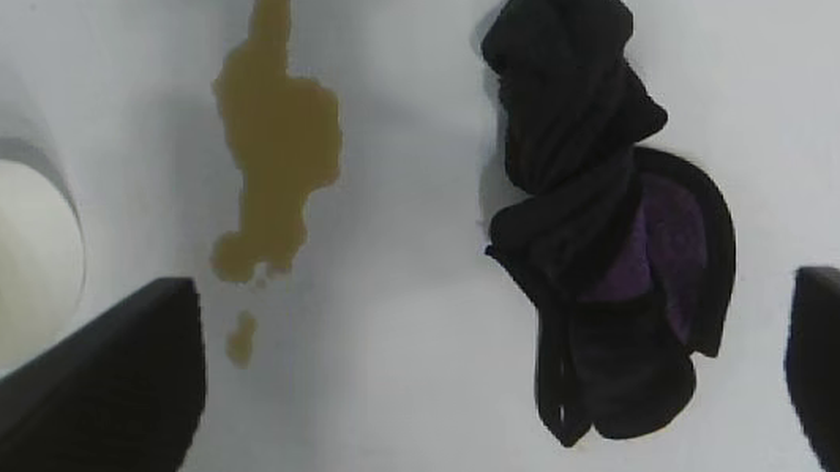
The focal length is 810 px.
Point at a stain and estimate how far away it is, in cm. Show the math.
Pixel: (242, 340)
Edge pixels: (236, 364), (246, 312)
Size in pixels = sqrt((246 - 236)^2 + (364 - 312)^2) = 53 px
Physical size ≈ 1.8 cm
Distance = focal length * physical size / size in pixels = 810 * 1.8 / 53 = 27.5 cm
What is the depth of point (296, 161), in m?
0.289
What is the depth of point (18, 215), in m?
0.310
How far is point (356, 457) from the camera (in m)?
0.273
